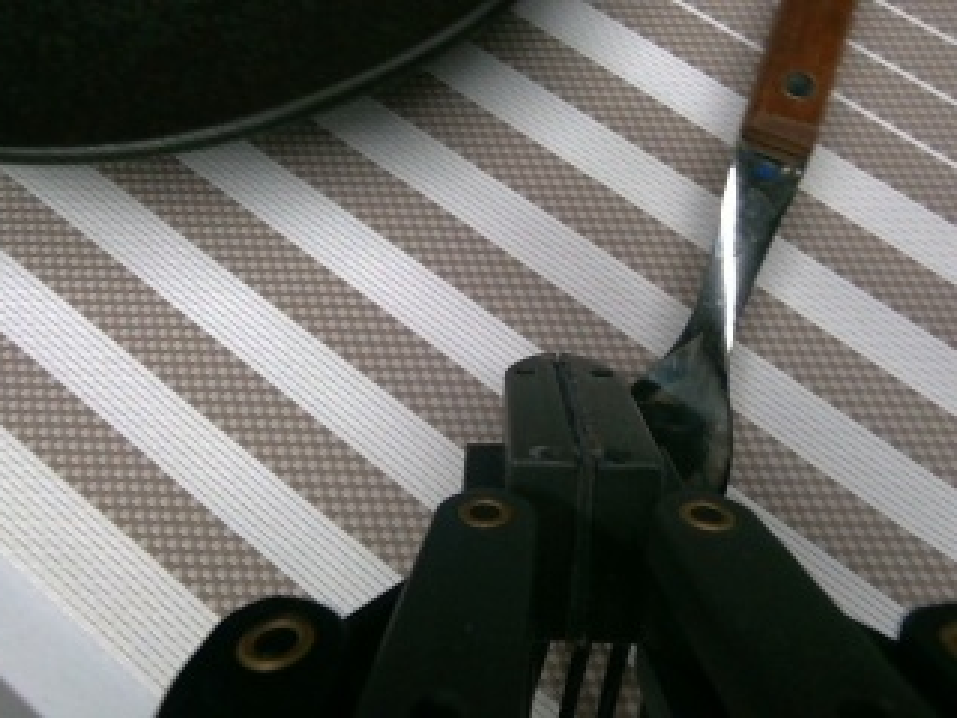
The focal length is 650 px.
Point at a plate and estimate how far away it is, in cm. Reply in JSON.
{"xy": [43, 82], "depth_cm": 11.3}
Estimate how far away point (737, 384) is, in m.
0.117
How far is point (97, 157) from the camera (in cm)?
10.3
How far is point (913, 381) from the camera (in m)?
0.117
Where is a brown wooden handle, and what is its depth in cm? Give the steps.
Location: (791, 94)
Edge pixels: (760, 63), (832, 84)
Apparent size = sqrt((832 - 760)**2 + (84 - 63)**2) = 75 px
Physical size ~ 1.4 cm
Depth = focal length * physical size / apparent size = 650 * 1.4 / 75 = 12.1 cm
